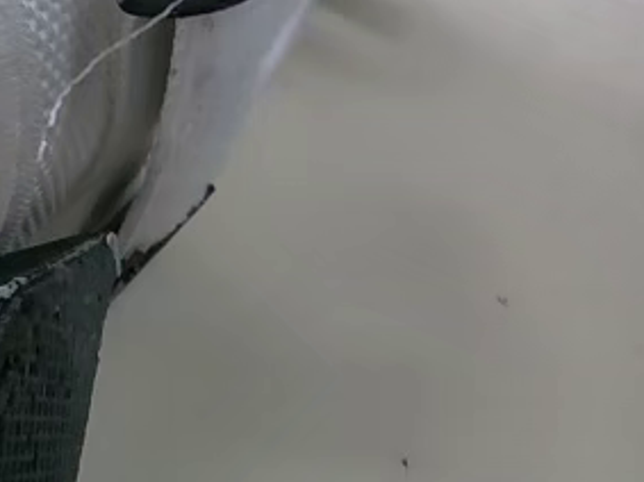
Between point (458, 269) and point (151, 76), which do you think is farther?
point (458, 269)

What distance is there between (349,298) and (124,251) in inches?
1.89

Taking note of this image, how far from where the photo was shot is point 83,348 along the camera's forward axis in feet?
0.292

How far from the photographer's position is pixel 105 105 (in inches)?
3.48

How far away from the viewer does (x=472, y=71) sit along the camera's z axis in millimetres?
208

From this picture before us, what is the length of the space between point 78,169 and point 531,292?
0.102 metres

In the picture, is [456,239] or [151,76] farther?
[456,239]

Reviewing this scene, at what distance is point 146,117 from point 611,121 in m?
0.149

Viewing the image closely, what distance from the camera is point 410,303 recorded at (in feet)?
0.510

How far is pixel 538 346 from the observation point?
0.523 ft

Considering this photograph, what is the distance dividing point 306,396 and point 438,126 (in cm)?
7.7

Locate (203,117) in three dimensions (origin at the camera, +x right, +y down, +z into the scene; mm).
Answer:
(-14, -15, 108)

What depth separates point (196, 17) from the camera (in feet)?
0.300

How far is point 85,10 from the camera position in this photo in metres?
0.082

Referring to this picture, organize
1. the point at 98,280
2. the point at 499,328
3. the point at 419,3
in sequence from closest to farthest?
the point at 98,280 < the point at 499,328 < the point at 419,3

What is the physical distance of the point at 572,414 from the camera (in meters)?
0.152

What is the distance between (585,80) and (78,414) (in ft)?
0.564

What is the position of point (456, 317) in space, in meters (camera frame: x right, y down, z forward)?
(0.023, 0.013, 0.157)

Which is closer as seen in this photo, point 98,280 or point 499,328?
point 98,280

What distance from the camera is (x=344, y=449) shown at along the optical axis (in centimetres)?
13.3

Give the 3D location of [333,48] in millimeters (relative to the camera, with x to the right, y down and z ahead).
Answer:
(2, -42, 193)

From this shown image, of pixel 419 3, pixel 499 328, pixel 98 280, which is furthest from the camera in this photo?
pixel 419 3

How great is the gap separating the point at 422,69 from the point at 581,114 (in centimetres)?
4.2
